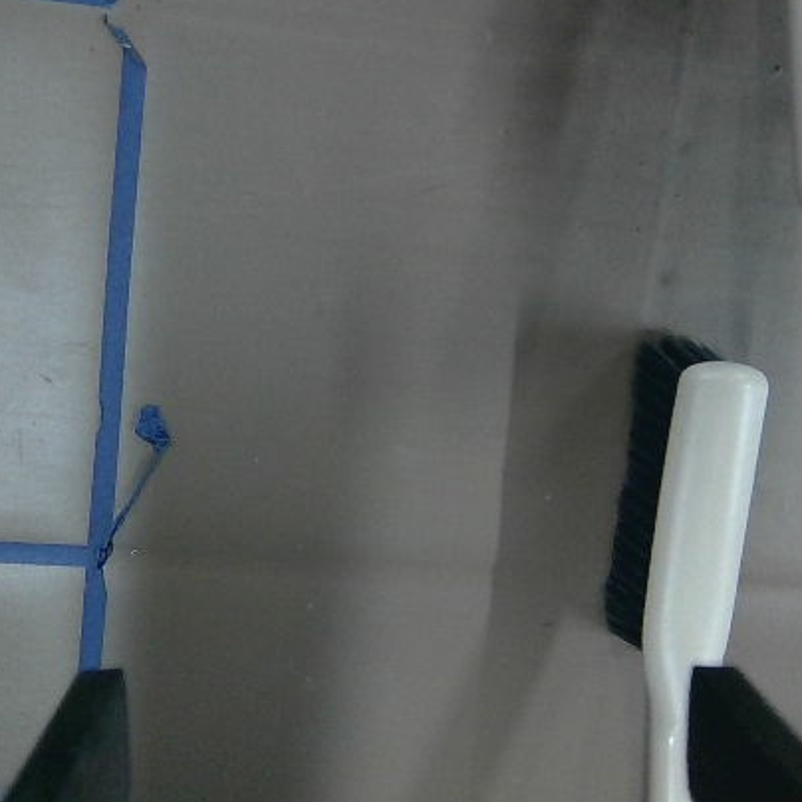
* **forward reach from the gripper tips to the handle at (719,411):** 21.7 cm
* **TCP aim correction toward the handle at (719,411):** 14.1 cm right / 1.2 cm up
